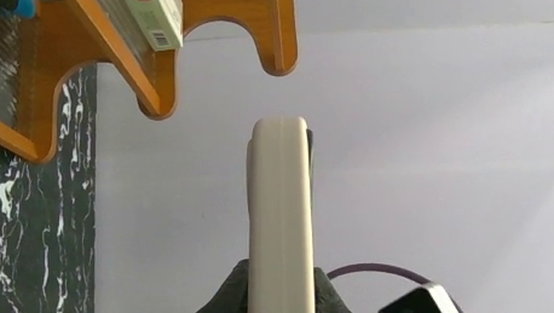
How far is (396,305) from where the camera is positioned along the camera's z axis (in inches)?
12.11

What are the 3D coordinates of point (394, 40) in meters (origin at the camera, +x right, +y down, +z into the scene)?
(0.193, -0.188, 0.875)

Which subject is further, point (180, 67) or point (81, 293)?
point (180, 67)

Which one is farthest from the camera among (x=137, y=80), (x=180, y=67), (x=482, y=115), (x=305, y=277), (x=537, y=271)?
(x=180, y=67)

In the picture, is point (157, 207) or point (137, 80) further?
point (157, 207)

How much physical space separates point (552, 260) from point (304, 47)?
0.508 meters

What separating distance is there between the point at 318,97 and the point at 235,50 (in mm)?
160

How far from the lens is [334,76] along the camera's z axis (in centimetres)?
86.3

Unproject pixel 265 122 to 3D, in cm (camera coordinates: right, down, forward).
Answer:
(-0.2, -0.7, 11.5)

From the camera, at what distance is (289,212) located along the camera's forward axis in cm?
10.1

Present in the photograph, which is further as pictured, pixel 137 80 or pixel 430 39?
pixel 430 39

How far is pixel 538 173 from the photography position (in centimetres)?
79.5

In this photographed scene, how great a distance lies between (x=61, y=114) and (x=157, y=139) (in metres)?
0.182

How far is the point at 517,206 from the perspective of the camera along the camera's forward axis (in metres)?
0.782

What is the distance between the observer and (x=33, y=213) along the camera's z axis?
591mm

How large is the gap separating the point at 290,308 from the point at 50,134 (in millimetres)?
542

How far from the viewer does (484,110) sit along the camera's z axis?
0.831 metres

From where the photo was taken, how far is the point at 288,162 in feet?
0.356

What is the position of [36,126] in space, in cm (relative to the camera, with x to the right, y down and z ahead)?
(-25.8, -3.2, 57.3)

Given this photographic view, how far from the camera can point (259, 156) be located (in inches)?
4.31

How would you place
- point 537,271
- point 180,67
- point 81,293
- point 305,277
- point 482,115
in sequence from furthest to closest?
point 180,67 > point 482,115 > point 537,271 > point 81,293 > point 305,277

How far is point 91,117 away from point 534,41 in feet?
2.324

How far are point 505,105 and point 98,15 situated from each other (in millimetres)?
652
